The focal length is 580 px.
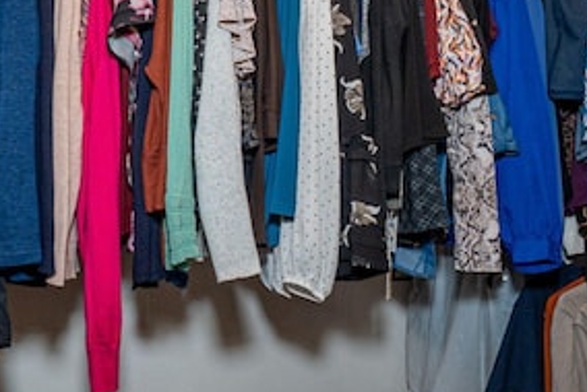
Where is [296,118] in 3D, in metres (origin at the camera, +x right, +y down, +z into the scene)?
(0.00, -0.16, 1.18)

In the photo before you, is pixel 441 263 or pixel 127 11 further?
pixel 441 263

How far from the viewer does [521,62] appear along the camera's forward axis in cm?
150

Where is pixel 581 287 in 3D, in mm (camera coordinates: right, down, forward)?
(681, 221, 1678)

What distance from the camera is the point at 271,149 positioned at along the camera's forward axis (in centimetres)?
117

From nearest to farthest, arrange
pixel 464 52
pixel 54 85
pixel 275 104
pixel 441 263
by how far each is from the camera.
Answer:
pixel 54 85 < pixel 275 104 < pixel 464 52 < pixel 441 263

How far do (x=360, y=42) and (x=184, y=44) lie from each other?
41cm

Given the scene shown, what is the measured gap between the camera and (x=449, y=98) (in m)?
1.36

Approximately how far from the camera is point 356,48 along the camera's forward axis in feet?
4.15

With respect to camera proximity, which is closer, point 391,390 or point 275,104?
point 275,104

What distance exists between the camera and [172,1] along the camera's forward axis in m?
1.05

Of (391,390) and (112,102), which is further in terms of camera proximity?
(391,390)

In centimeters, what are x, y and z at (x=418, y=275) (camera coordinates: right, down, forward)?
(26, 17, 142)

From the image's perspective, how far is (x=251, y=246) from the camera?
44.1 inches

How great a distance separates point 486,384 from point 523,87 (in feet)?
2.93

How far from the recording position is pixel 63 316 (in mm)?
1459

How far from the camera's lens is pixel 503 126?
4.76ft

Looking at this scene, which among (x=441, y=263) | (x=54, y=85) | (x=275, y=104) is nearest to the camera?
(x=54, y=85)

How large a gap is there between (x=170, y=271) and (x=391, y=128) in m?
0.55

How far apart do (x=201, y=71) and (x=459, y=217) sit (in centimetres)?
70

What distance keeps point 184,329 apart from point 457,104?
0.93 m

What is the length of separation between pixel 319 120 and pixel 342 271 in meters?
0.32

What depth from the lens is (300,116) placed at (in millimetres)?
1179
